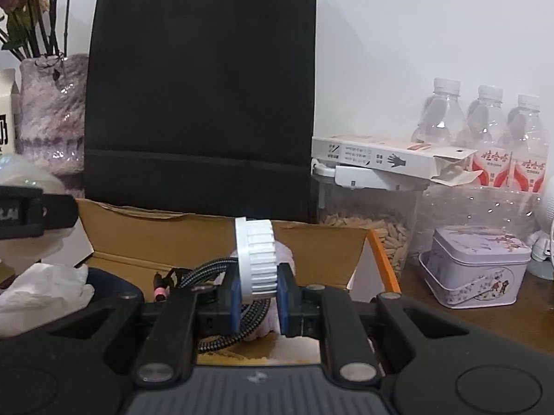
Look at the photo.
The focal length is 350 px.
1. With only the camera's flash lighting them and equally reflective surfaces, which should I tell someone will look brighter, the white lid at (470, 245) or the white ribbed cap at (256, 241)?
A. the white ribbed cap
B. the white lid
A
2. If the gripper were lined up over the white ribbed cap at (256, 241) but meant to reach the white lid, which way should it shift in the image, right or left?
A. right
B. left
A
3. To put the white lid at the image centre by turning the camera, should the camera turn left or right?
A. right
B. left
A
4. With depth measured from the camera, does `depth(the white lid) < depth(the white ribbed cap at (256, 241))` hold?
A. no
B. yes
A
